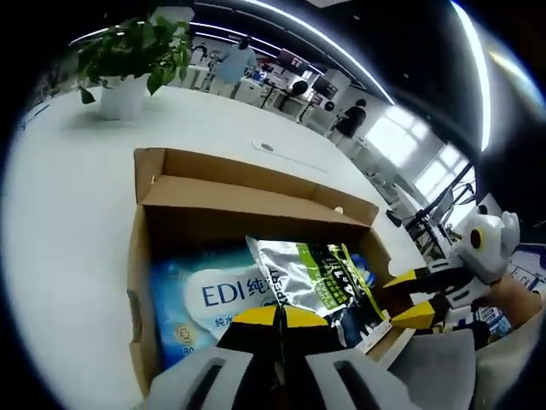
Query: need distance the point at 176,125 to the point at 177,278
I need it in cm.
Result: 41.1
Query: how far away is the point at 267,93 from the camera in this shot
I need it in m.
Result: 2.786
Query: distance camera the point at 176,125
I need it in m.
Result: 0.353
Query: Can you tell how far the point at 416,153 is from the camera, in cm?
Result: 338.0
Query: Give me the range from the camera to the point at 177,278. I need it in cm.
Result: 13.1
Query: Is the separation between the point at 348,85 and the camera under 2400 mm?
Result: no
